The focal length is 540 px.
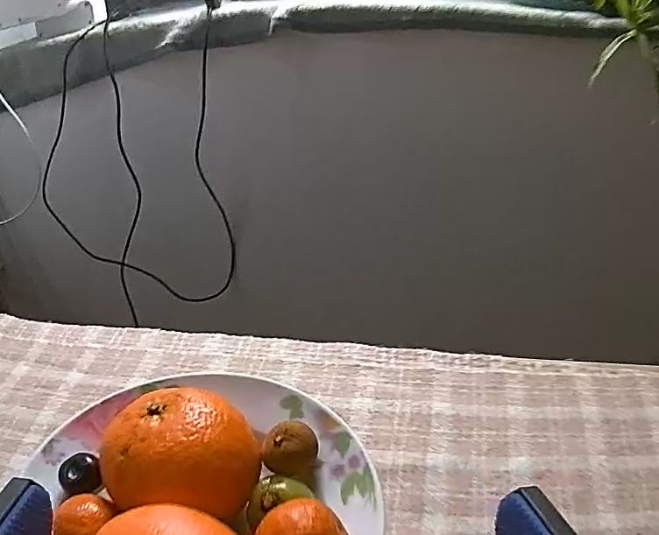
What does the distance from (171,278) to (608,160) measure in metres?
0.553

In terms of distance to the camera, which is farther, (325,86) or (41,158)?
(41,158)

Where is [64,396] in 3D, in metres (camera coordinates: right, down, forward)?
(-0.174, 0.082, 0.318)

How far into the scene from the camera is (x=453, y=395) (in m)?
0.313

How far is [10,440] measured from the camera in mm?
283

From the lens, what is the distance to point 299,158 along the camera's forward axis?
58.8cm

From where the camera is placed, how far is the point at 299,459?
0.765 feet

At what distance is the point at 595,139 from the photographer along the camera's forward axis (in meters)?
0.529

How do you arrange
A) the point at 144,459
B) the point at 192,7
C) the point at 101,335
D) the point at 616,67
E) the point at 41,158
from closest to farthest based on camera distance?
the point at 144,459
the point at 101,335
the point at 616,67
the point at 192,7
the point at 41,158

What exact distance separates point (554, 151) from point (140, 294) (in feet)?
1.810

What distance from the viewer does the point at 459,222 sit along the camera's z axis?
60.4 centimetres

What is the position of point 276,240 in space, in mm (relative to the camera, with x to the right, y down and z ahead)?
(-63, -33, 644)

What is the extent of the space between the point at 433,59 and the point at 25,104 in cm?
47.6

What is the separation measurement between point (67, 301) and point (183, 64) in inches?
15.95

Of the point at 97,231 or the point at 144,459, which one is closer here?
the point at 144,459

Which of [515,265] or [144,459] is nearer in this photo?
[144,459]

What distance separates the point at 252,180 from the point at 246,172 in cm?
1.2

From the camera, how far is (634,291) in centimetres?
61.5

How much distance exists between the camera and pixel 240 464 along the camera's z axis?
0.218 metres

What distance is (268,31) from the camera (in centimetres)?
51.4

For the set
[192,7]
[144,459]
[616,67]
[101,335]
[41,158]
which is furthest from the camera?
[41,158]

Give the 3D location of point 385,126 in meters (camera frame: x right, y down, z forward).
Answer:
(0.060, -0.150, 0.559)

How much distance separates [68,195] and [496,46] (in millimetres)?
534
